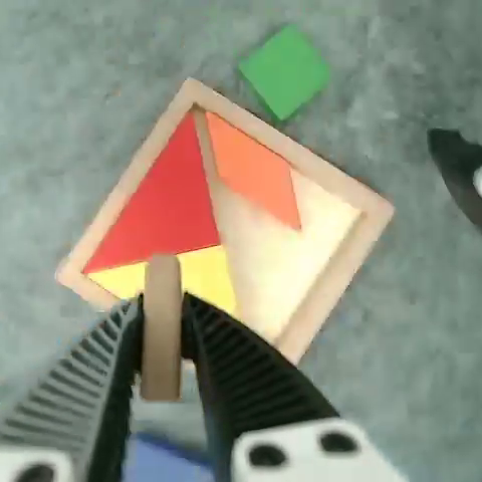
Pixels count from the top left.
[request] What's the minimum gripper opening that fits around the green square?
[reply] 4 cm
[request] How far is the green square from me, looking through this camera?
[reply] 23 cm
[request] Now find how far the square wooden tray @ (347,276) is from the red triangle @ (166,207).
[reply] 10 cm
